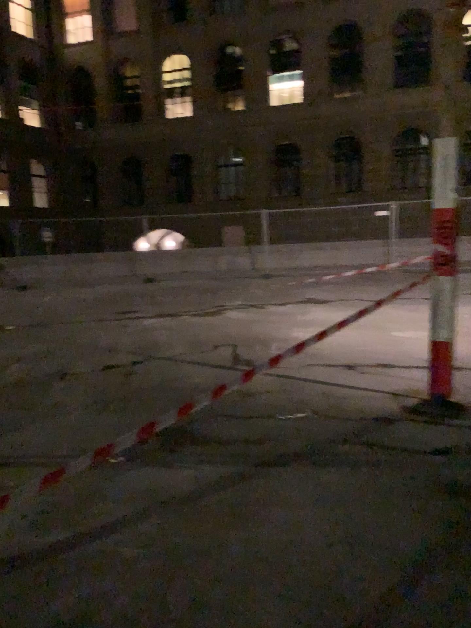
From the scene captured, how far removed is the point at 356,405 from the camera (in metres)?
4.14

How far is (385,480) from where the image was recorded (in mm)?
2893

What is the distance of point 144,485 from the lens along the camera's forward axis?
306cm

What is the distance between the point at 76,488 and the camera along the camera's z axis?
3088 mm

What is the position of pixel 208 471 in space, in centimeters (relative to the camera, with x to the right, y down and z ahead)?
(-16, 100, 318)

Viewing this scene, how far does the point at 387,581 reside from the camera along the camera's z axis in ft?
6.86

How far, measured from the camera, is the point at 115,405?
4.55 meters

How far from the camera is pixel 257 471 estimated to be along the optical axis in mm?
3127

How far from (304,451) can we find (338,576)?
4.01ft

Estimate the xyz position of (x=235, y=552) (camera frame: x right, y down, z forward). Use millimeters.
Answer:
(5, 1106, 2359)

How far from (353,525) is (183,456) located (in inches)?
51.2

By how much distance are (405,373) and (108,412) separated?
2.71m

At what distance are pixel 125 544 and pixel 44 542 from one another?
1.35 feet

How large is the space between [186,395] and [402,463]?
215cm

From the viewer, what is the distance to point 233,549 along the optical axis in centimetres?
238

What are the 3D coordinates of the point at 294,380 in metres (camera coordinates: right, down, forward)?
(0.56, 0.69, 4.89)

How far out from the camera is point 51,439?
151 inches
